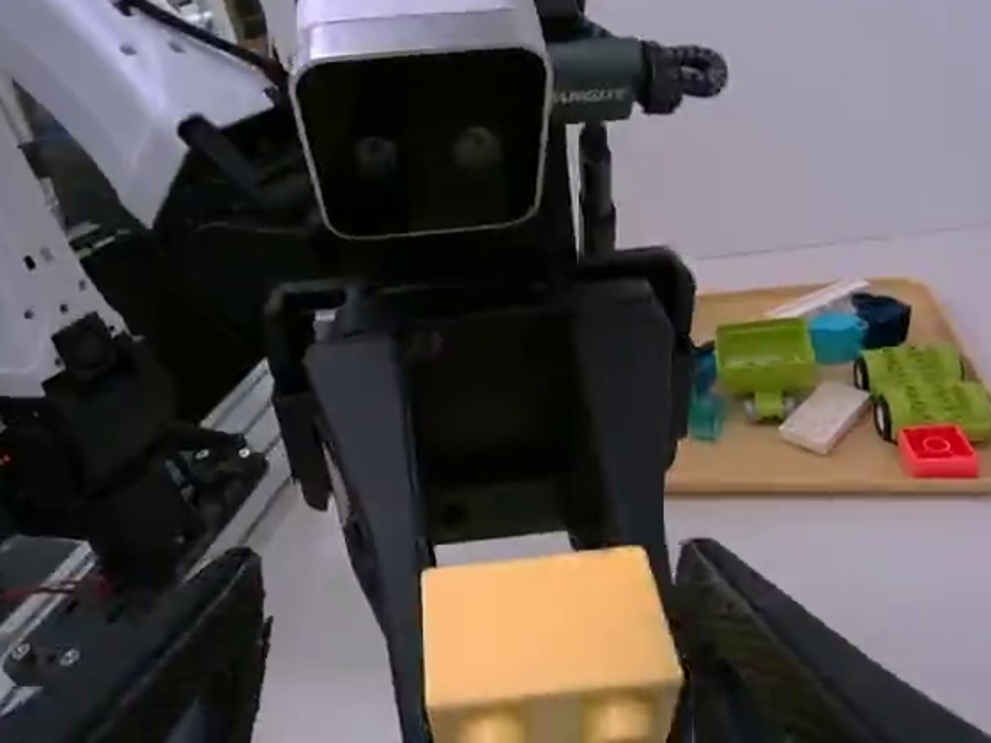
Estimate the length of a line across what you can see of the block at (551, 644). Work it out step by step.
Physical span: about 3.1 cm
Endpoints: (423, 644), (673, 644)
Span in pixels = 673 - 423 = 250 px
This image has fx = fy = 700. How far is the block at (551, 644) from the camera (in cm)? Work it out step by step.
Depth = focal length * physical span / span in pixels = 700 * 3.1 / 250 = 8.7 cm
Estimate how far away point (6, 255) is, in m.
0.348
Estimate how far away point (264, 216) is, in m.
0.241
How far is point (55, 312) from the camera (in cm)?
37.3
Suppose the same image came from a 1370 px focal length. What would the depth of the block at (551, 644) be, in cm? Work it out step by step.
Depth = focal length * physical span / span in pixels = 1370 * 3.1 / 250 = 17.0 cm
